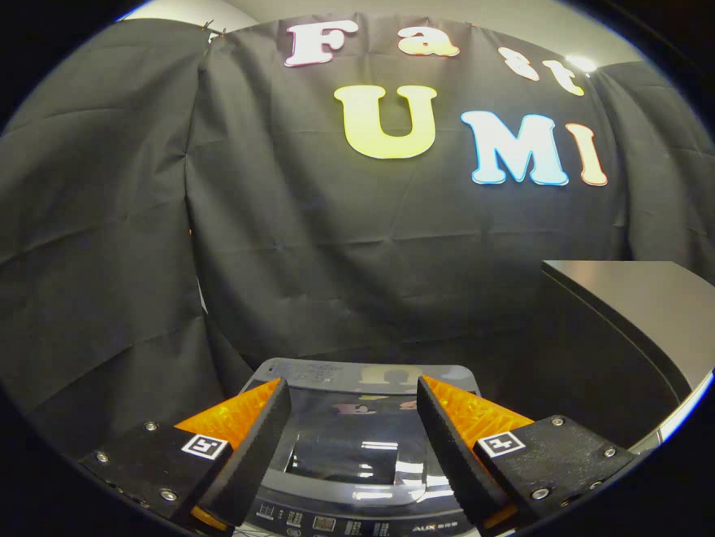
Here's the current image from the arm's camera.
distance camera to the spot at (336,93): 66.2 centimetres
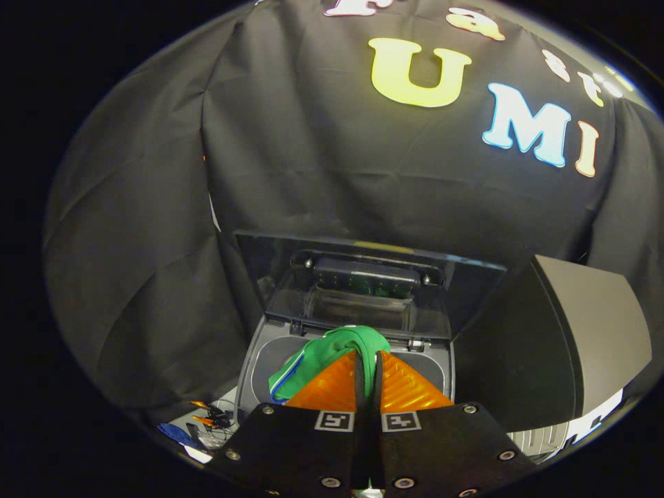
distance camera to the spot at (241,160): 57.1 centimetres
